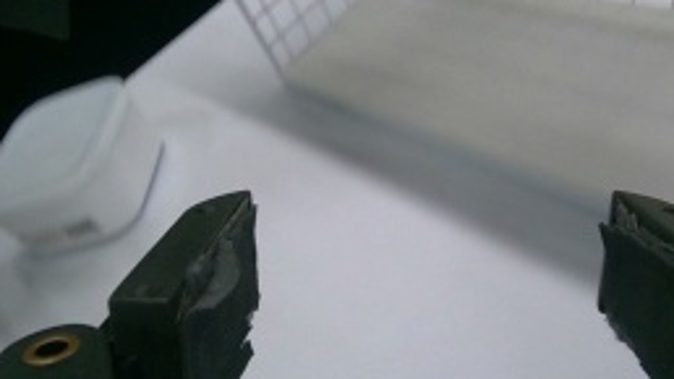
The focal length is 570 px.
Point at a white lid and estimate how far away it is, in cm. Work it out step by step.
Location: (69, 165)
Endpoints: (27, 244), (131, 87)
Apparent size = sqrt((131 - 27)**2 + (244 - 87)**2) = 188 px
True size ~ 14.0 cm
Distance = focal length * true size / apparent size = 570 * 14.0 / 188 = 42.4 cm
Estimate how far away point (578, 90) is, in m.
0.345
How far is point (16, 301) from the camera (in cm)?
42.0
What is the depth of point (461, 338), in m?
0.287
